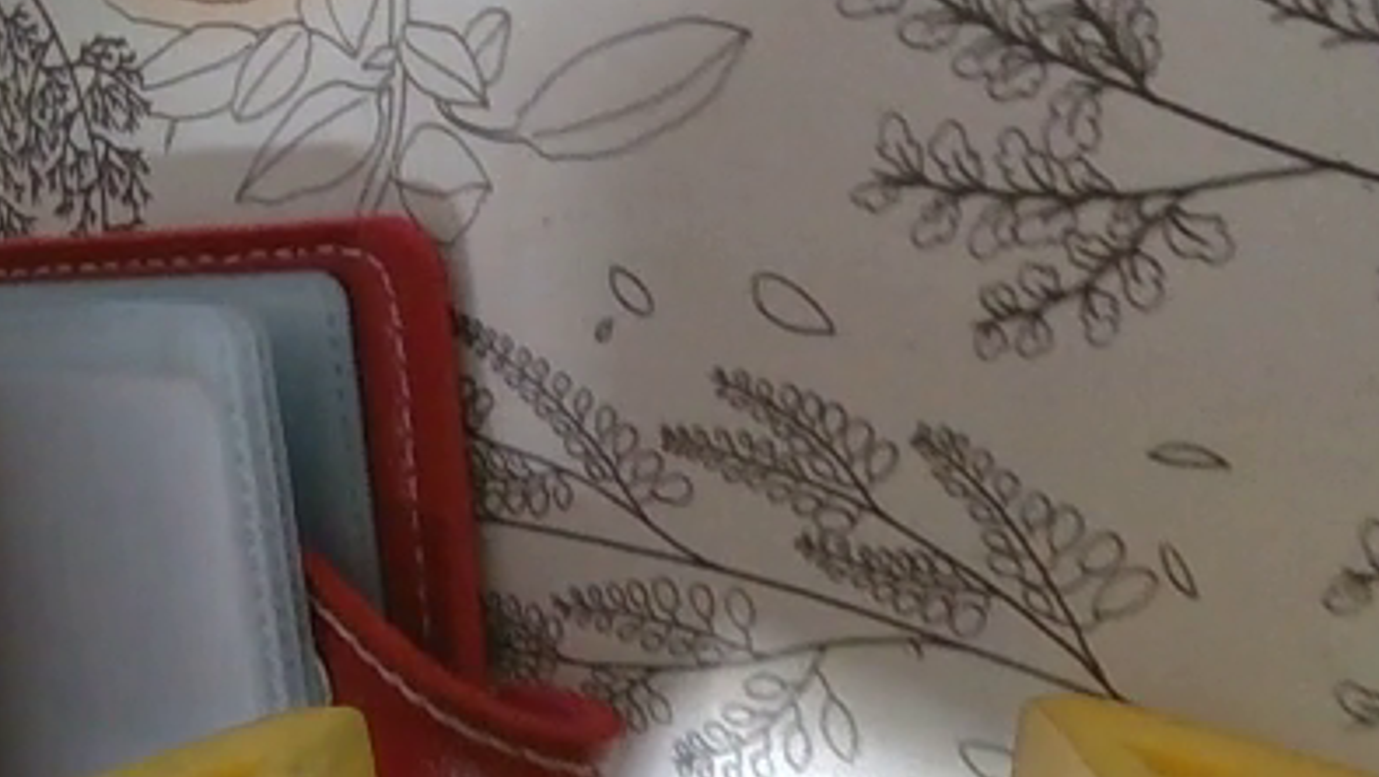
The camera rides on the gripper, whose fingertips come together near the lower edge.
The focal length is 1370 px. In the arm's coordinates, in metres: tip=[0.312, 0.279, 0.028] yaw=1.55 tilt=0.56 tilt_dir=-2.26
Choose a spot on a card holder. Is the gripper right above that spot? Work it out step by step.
Card holder: pixel (484, 768)
Where the gripper would land: (775, 683)
Error right in the picture: about -0.017 m
Error up in the picture: about -0.003 m
Picture right, in the arm's axes = (cos(yaw), sin(yaw)) = (cos(1.55), sin(1.55)) = (0.021, 1.000)
Picture up, in the arm's axes = (-sin(yaw), cos(yaw)) = (-1.000, 0.021)
Move = error right * picture right + error up * picture up = -0.017 * (0.021, 1.000) + (-0.003) * (-1.000, 0.021) = (0.003, -0.017) m
New position = tip + move = (0.312, 0.279) + (0.003, -0.017) = (0.315, 0.262) m
Length of the move = sqrt(0.003^2 + (-0.017)^2) = 0.017 m
Lined up (within 0.02 m)? 0.017 < 0.02, so yes
